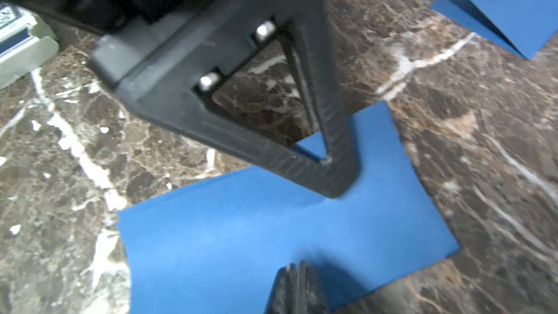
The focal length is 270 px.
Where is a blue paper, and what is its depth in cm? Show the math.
Location: (211, 238)
Endpoints: (131, 301), (418, 180)
Span in pixels = √((418 − 131)² + (301 − 180)²) = 311 px
True span ≈ 12.0 cm
Depth = focal length × true span / span in pixels = 270 × 12.0 / 311 = 10.4 cm
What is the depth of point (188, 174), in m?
0.131
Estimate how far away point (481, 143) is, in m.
0.122
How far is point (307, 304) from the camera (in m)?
0.072
